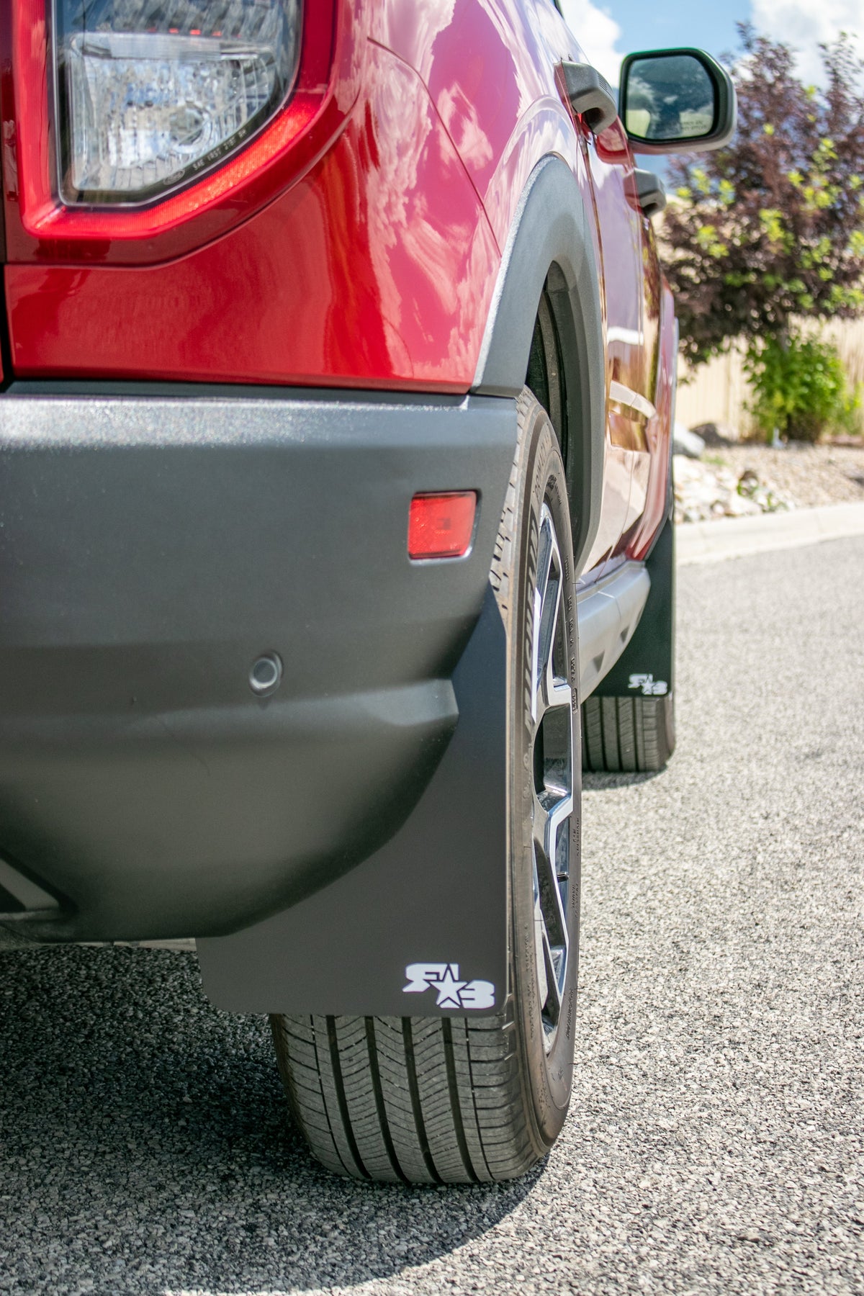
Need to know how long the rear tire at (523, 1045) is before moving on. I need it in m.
0.769 m

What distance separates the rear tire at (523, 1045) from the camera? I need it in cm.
191.8 cm

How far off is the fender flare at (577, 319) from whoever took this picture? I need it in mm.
2249 mm

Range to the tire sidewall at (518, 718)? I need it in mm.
1814 mm

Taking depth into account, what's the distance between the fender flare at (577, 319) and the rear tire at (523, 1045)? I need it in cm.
82.9 cm

